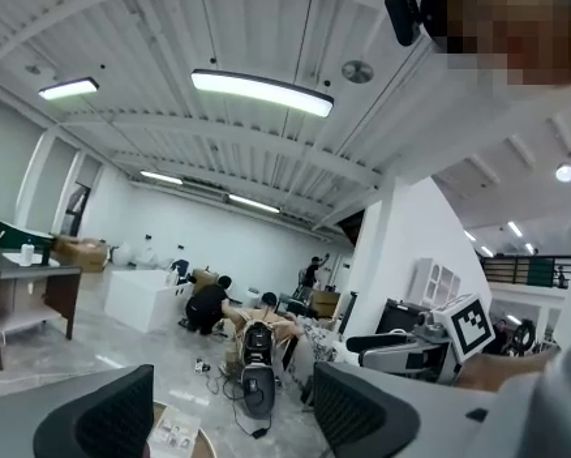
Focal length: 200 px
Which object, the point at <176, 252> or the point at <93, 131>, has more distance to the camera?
The point at <176, 252>

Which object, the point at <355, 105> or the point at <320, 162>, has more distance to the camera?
The point at <320, 162>

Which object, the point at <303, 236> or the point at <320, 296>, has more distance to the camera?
The point at <303, 236>

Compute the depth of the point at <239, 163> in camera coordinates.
About 3.73 m

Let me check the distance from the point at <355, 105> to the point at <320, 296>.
About 2.80 m

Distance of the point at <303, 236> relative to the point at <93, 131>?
About 5.64 m

